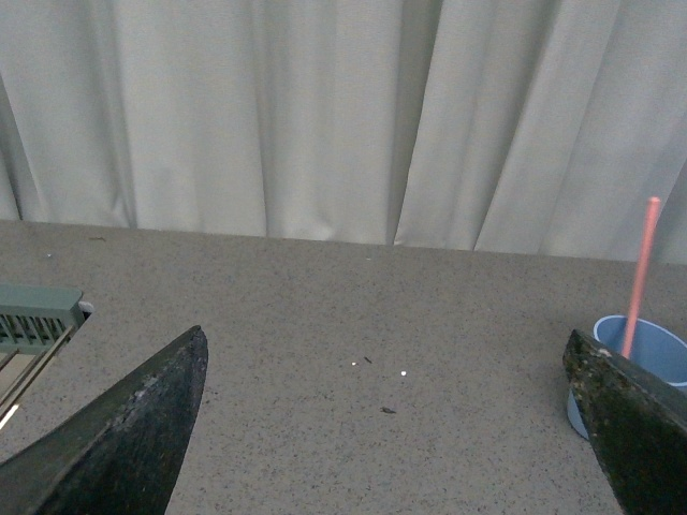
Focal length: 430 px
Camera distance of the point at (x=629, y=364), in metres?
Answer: 0.084 m
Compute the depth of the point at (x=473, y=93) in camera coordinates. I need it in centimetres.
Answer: 53.5 cm
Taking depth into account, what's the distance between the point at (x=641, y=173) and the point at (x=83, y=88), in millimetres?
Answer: 754 mm
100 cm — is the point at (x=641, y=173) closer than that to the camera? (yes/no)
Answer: Yes
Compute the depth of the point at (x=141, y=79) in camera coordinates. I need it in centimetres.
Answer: 53.6 cm
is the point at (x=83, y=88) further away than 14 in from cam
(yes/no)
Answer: Yes
